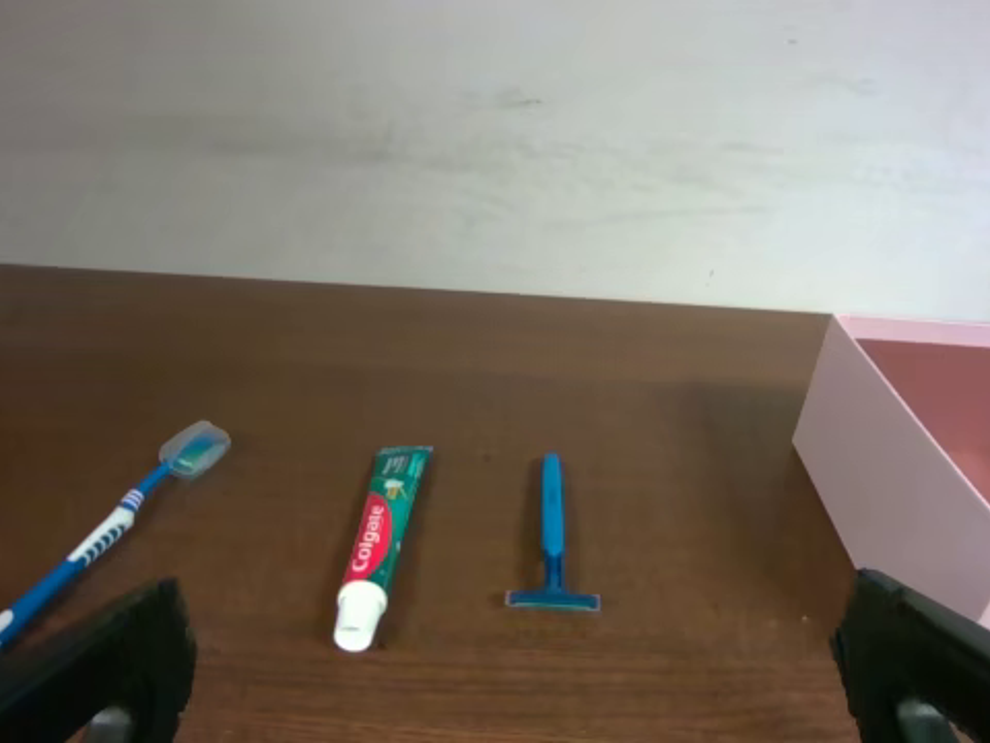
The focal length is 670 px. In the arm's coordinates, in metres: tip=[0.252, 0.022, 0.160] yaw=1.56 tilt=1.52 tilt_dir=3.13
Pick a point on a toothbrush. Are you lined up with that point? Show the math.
Toothbrush: at (196, 446)
Where the gripper would land if it went straight down: below the image
Offset right in the image ≈ -0.180 m
Offset up in the image ≈ 0.246 m
Image right, in the arm's axes = (cos(yaw), sin(yaw)) = (cos(1.56), sin(1.56)) = (0.011, 1.000)
Image up, in the arm's axes = (-sin(yaw), cos(yaw)) = (-1.000, 0.011)
Move = offset right × image right + offset up × image up = -0.180 × (0.011, 1.000) + 0.246 × (-1.000, 0.011) = (-0.248, -0.177) m
Goal = tip + move = (0.252, 0.022) + (-0.248, -0.177) = (0.004, -0.155) m
Length of the move = √((-0.248)² + (-0.177)²) = 0.305 m
Lined up (within 0.02 m)? 0.305 ≥ 0.02, so no
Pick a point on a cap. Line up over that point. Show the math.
Cap: at (361, 597)
Where the gripper would land if it went straight down: below the image
Offset right in the image ≈ -0.060 m
Offset up in the image ≈ 0.134 m
Image right, in the arm's axes = (cos(yaw), sin(yaw)) = (cos(1.56), sin(1.56)) = (0.011, 1.000)
Image up, in the arm's axes = (-sin(yaw), cos(yaw)) = (-1.000, 0.011)
Move = offset right × image right + offset up × image up = -0.060 × (0.011, 1.000) + 0.134 × (-1.000, 0.011) = (-0.135, -0.059) m
Goal = tip + move = (0.252, 0.022) + (-0.135, -0.059) = (0.117, -0.037) m
Length of the move = √((-0.135)² + (-0.059)²) = 0.147 m
Lined up to begin with (within 0.02 m)? 0.147 ≥ 0.02, so no
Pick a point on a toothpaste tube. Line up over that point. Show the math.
Toothpaste tube: at (403, 461)
Where the gripper would land if it went straight down: below the image
Offset right in the image ≈ -0.060 m
Offset up in the image ≈ 0.240 m
Image right, in the arm's axes = (cos(yaw), sin(yaw)) = (cos(1.56), sin(1.56)) = (0.011, 1.000)
Image up, in the arm's axes = (-sin(yaw), cos(yaw)) = (-1.000, 0.011)
Move = offset right × image right + offset up × image up = -0.060 × (0.011, 1.000) + 0.240 × (-1.000, 0.011) = (-0.241, -0.057) m
Goal = tip + move = (0.252, 0.022) + (-0.241, -0.057) = (0.011, -0.035) m
Length of the move = √((-0.241)² + (-0.057)²) = 0.248 m
Lined up to begin with (within 0.02 m)? 0.248 ≥ 0.02, so no
